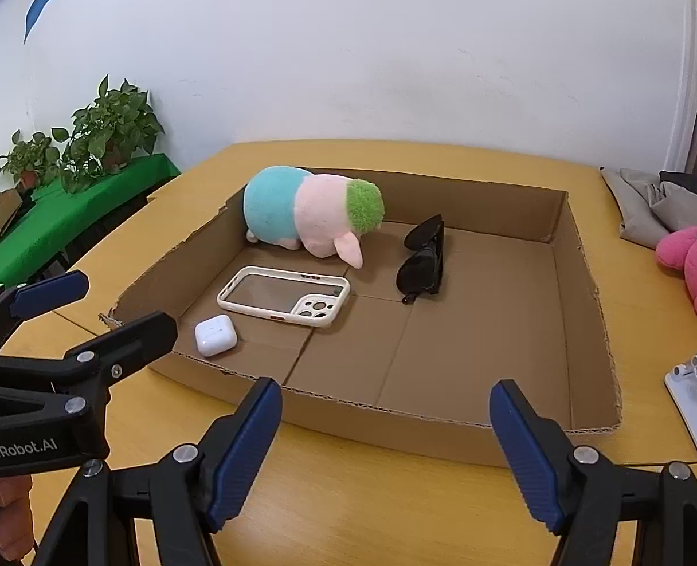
The white phone case at [285, 297] or the shallow cardboard box at [578, 259], farther from camera?
That's the white phone case.
Taking 0.8 metres as the threshold, is the white earbud case at [215, 335] beyond it from the camera?
No
Order the surface at [284, 33] and the surface at [286, 295] by distance to the camera: which is closest?
Looks like the surface at [286, 295].
Checking: how far is the white phone case at [285, 297] from the shallow cardboard box at [578, 259]? (in metres)
Just about 0.331 metres.
